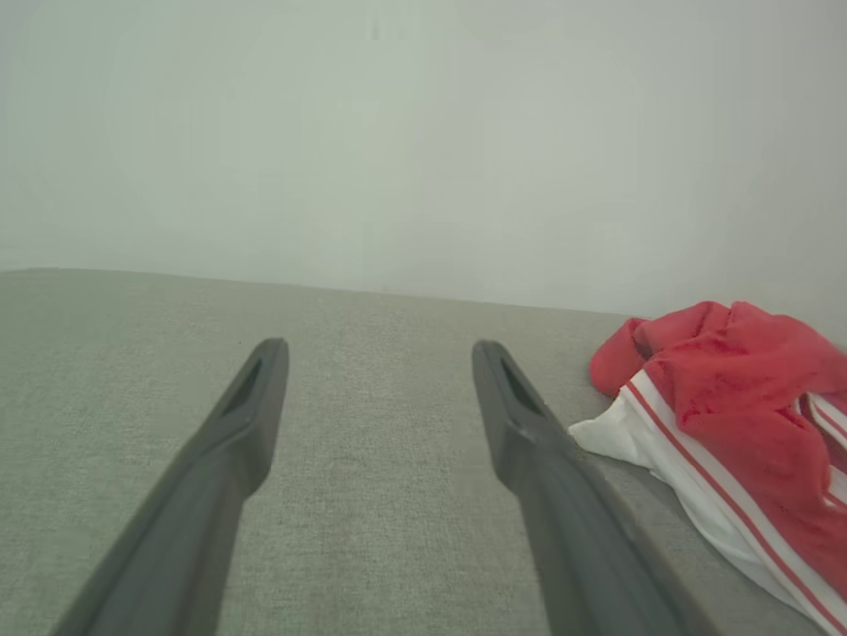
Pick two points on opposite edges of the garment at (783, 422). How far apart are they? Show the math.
Actual size ~ 12.3 cm
Endpoints: (700, 531), (839, 351)
Size in pixels = sqrt((839 - 700)**2 + (531 - 351)**2) = 227 px
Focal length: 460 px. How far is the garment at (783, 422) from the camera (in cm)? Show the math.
Depth = focal length * actual size / size in pixels = 460 * 12.3 / 227 = 24.9 cm
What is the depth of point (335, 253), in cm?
63.6
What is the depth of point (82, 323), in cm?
35.0
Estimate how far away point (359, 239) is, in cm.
63.0
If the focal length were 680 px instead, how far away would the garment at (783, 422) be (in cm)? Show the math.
Depth = focal length * actual size / size in pixels = 680 * 12.3 / 227 = 36.8 cm
